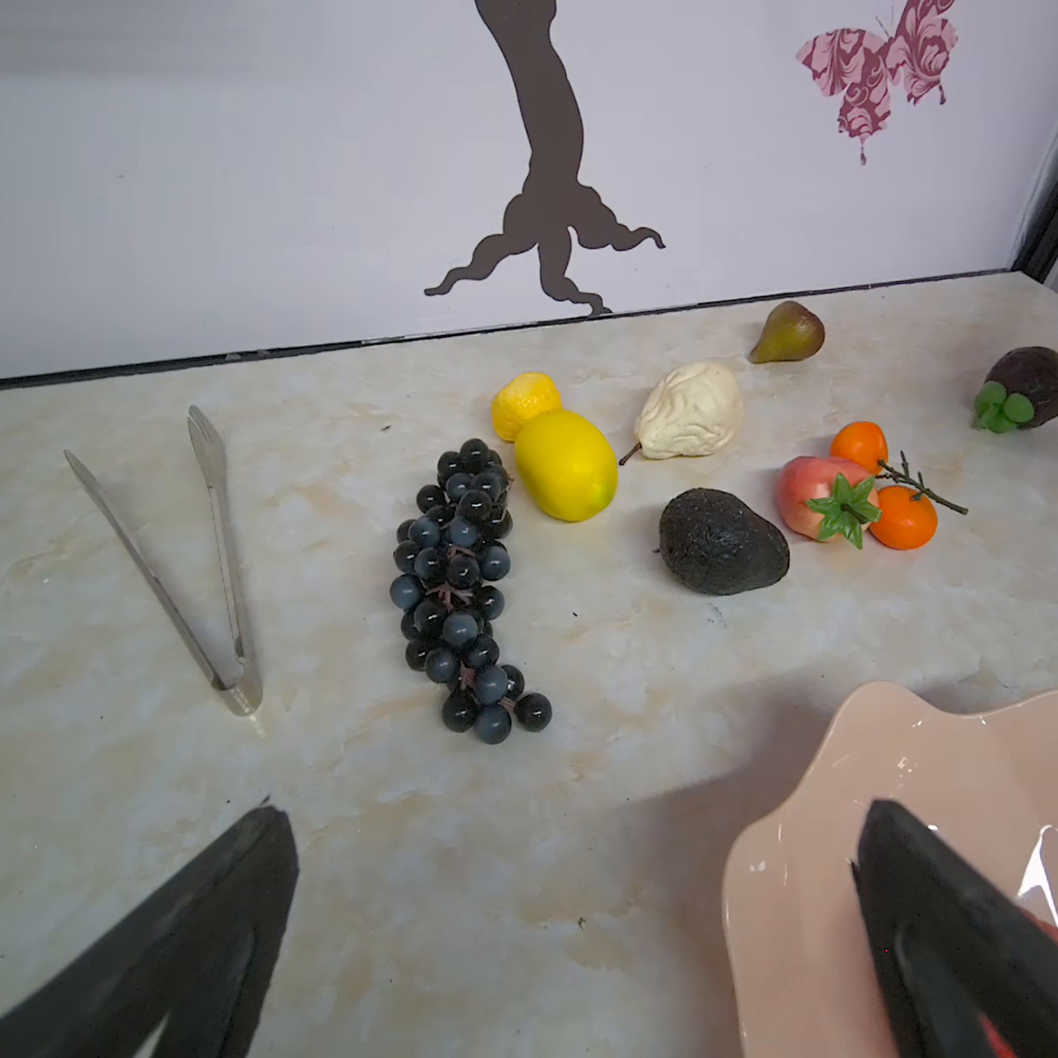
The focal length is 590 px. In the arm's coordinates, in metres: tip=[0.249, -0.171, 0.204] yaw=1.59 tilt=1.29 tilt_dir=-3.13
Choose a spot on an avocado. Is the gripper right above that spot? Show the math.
Avocado: pixel (720, 543)
Going straight down, the gripper lands at: (559, 1046)
Error right in the image: about 0.092 m
Error up in the image: about 0.196 m
Image right, in the arm's axes = (cos(yaw), sin(yaw)) = (cos(1.59), sin(1.59)) = (-0.019, 1.000)
Image up, in the arm's axes = (-sin(yaw), cos(yaw)) = (-1.000, -0.019)
Move = error right * image right + error up * image up = 0.092 * (-0.019, 1.000) + 0.196 * (-1.000, -0.019) = (-0.198, 0.088) m
Goal = tip + move = (0.249, -0.171) + (-0.198, 0.088) = (0.051, -0.083) m
Length of the move = sqrt((-0.198)^2 + 0.088^2) = 0.217 m
Lined up (within 0.02 m)? 0.217 >= 0.02, so no
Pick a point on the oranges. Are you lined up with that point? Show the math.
Oranges: pixel (901, 517)
Going straight down, the gripper lands at: (559, 1046)
Error right in the image: about 0.226 m
Error up in the image: about 0.243 m
Image right, in the arm's axes = (cos(yaw), sin(yaw)) = (cos(1.59), sin(1.59)) = (-0.019, 1.000)
Image up, in the arm's axes = (-sin(yaw), cos(yaw)) = (-1.000, -0.019)
Move = error right * image right + error up * image up = 0.226 * (-0.019, 1.000) + 0.243 * (-1.000, -0.019) = (-0.247, 0.221) m
Goal = tip + move = (0.249, -0.171) + (-0.247, 0.221) = (0.002, 0.050) m
Length of the move = sqrt((-0.247)^2 + 0.221^2) = 0.331 m
Lined up (within 0.02 m)? 0.331 >= 0.02, so no
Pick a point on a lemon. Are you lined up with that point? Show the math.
Lemon: pixel (566, 464)
Going straight down, the gripper lands at: (559, 1046)
Error right in the image: about 0.005 m
Error up in the image: about 0.256 m
Image right, in the arm's axes = (cos(yaw), sin(yaw)) = (cos(1.59), sin(1.59)) = (-0.019, 1.000)
Image up, in the arm's axes = (-sin(yaw), cos(yaw)) = (-1.000, -0.019)
Move = error right * image right + error up * image up = 0.005 * (-0.019, 1.000) + 0.256 * (-1.000, -0.019) = (-0.256, 0.000) m
Goal = tip + move = (0.249, -0.171) + (-0.256, 0.000) = (-0.007, -0.171) m
Length of the move = sqrt((-0.256)^2 + 0.000^2) = 0.256 m
Lined up (within 0.02 m)? 0.256 >= 0.02, so no
